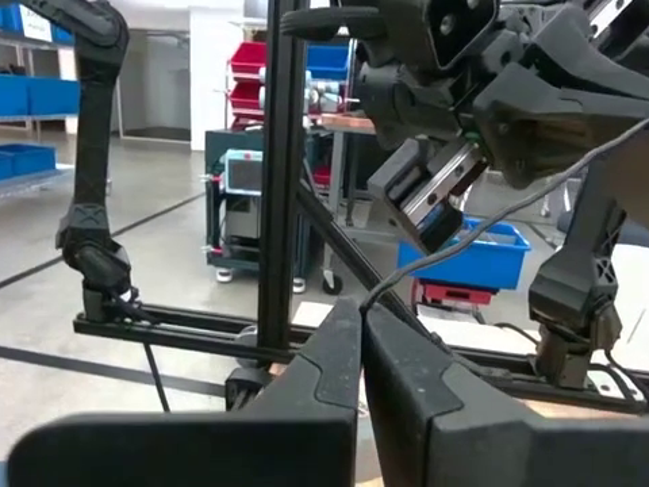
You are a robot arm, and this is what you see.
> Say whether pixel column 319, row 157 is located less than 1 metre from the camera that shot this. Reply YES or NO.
NO
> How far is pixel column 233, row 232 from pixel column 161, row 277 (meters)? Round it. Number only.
0.5
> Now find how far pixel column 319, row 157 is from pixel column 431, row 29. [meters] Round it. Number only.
2.3
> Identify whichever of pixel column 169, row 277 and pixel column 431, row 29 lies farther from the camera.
pixel column 169, row 277
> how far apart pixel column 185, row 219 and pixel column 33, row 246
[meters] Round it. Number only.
1.1
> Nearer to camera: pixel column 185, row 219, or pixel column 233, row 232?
pixel column 233, row 232
